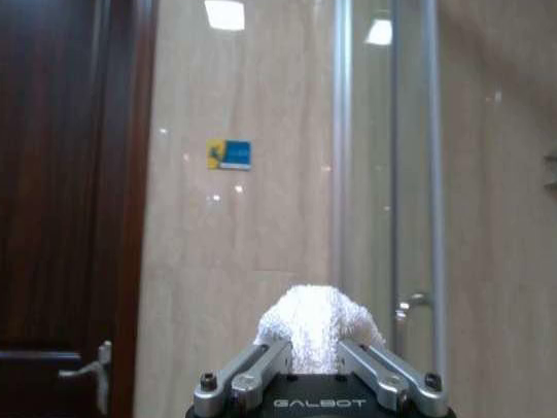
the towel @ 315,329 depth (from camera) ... 7.1 inches
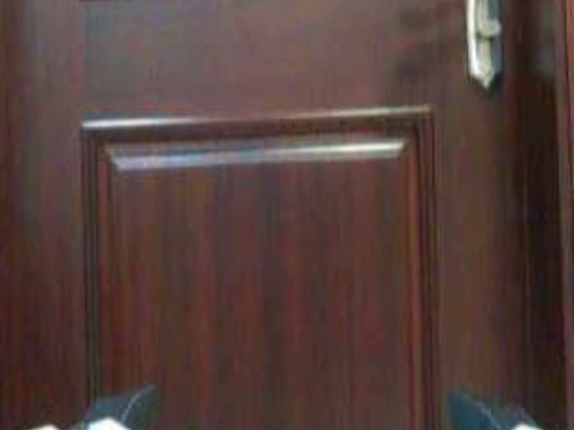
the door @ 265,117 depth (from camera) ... 29.6 inches
